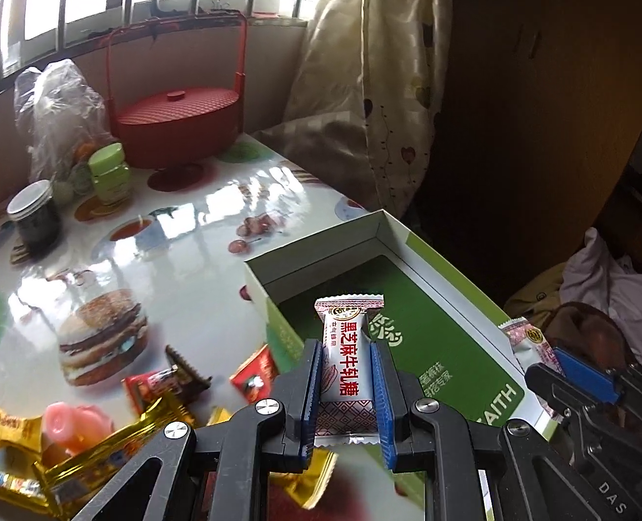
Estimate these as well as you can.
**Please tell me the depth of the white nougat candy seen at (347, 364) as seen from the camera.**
~4.3 inches

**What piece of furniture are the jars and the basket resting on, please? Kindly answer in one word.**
Table

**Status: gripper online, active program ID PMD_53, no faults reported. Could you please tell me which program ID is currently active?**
The active program ID is PMD_53.

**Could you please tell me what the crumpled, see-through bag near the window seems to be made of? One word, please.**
Plastic

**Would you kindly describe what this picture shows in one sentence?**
A robotic gripper holds a red and white wrapped snack in front of an open green and white box, with other wrapped snacks, small jars and a red lidded basket nearby.

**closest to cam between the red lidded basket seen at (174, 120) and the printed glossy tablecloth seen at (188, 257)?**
the printed glossy tablecloth

